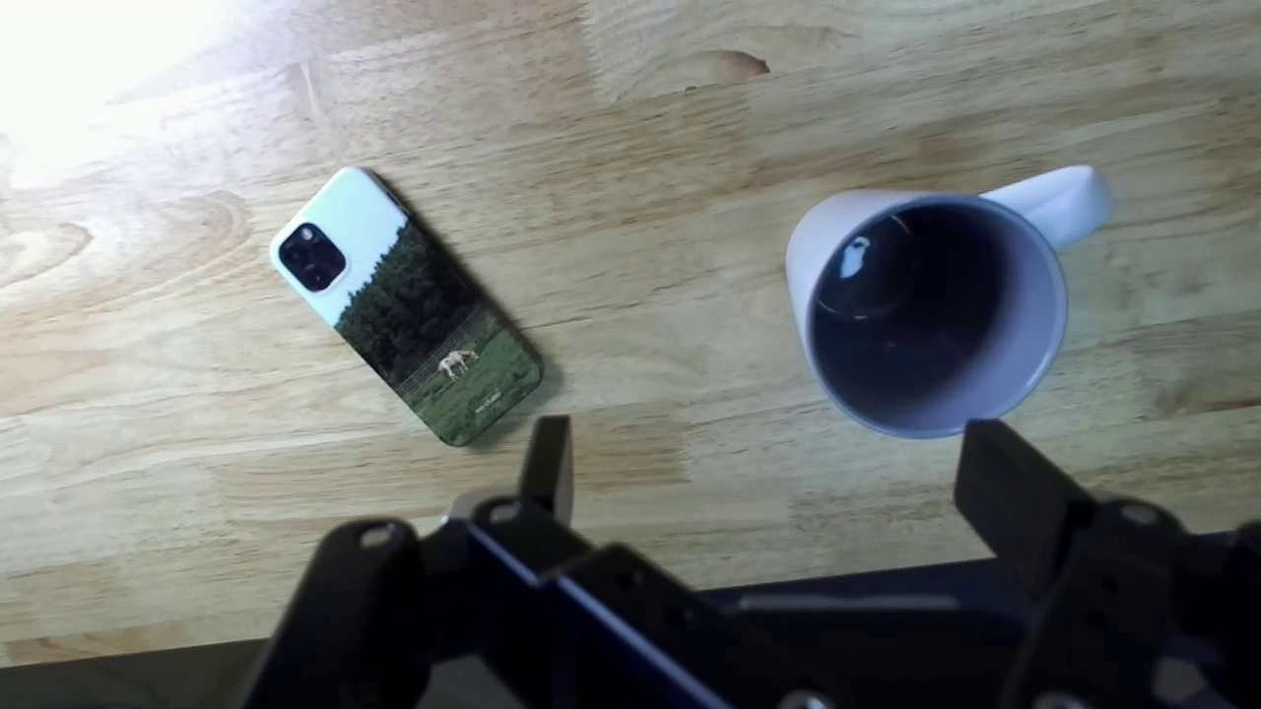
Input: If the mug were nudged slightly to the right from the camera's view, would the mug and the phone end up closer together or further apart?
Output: further apart
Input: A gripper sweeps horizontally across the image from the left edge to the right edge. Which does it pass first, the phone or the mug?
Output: the phone
